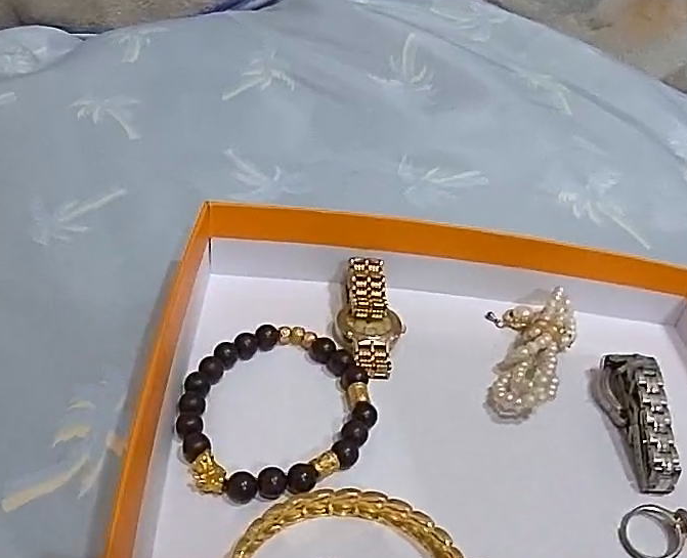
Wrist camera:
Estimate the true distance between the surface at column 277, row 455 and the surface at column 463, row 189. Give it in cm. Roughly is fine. Straight line: 18 centimetres.
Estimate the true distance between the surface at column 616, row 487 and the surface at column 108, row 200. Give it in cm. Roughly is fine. Straight line: 23 centimetres.
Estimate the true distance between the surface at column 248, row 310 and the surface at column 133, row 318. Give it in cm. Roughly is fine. Straight line: 4 centimetres.
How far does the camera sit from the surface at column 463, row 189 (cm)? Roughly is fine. Approximately 31 centimetres.
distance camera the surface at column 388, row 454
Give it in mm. Its depth is about 178 millimetres.
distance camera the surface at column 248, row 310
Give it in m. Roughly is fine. The depth is 0.22 metres.
